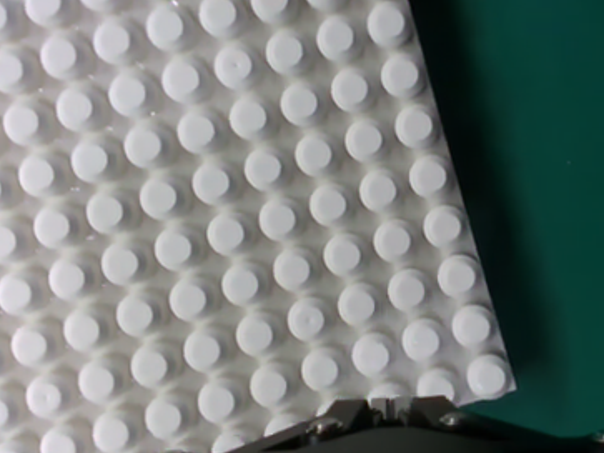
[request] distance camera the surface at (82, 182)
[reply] 19 in.
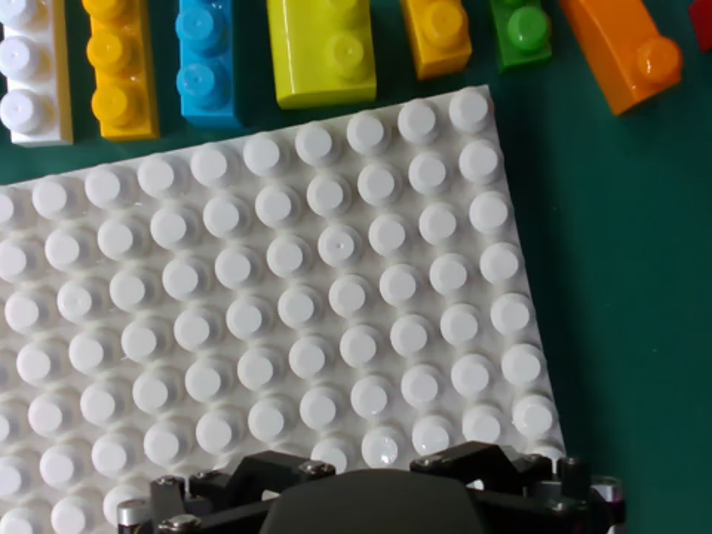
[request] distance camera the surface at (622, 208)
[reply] 18 in.
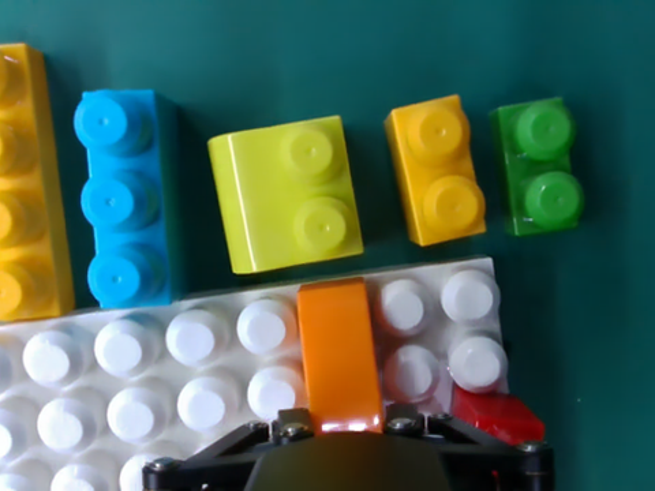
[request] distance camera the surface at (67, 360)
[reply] 11 in.
